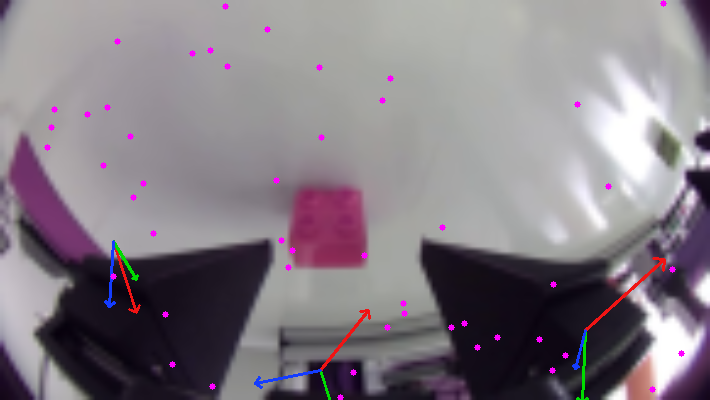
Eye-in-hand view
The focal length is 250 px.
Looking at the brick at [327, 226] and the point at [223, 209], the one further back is the point at [223, 209].
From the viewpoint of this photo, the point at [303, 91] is 0.091 m away.
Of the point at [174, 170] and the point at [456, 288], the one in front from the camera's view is the point at [456, 288].
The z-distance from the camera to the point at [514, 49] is 0.077 m.
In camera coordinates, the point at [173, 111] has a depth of 0.091 m.
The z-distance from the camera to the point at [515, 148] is 0.107 m.
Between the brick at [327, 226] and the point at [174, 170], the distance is 0.086 m.
